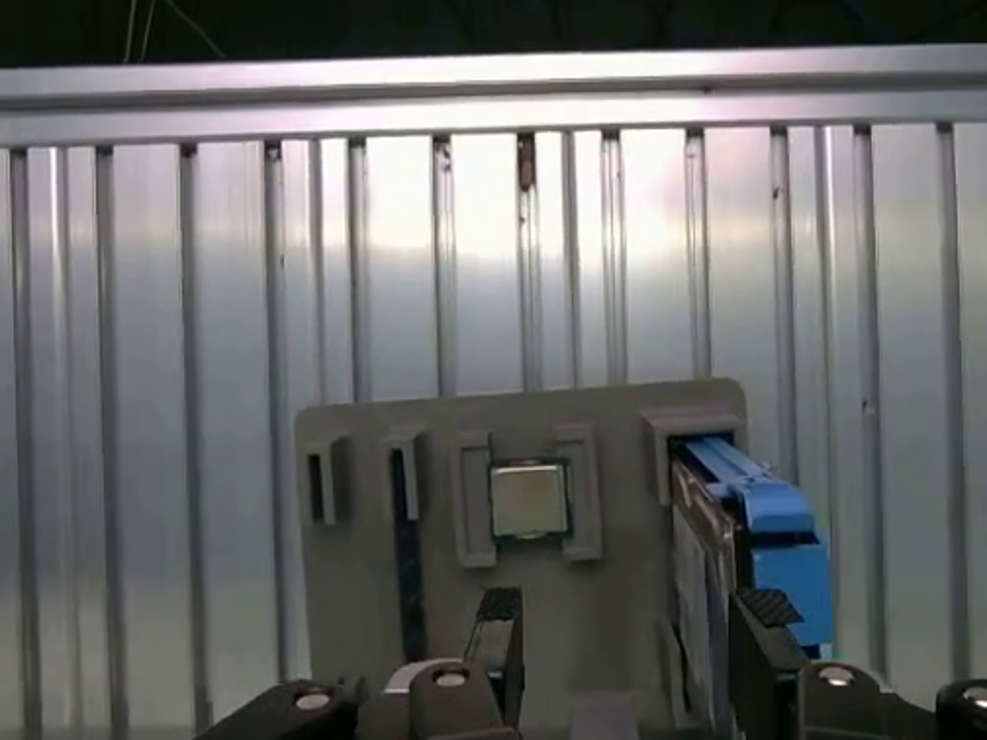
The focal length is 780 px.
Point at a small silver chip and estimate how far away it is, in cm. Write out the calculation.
Pixel: (527, 486)
Edges: (490, 499), (566, 499)
Apparent span = 566 - 490 = 76 px
True span ≈ 3.4 cm
Distance from the camera = focal length · true span / apparent span = 780 · 3.4 / 76 = 34.9 cm
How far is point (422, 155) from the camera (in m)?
0.365
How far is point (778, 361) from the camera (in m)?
0.366
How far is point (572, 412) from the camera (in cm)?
35.5
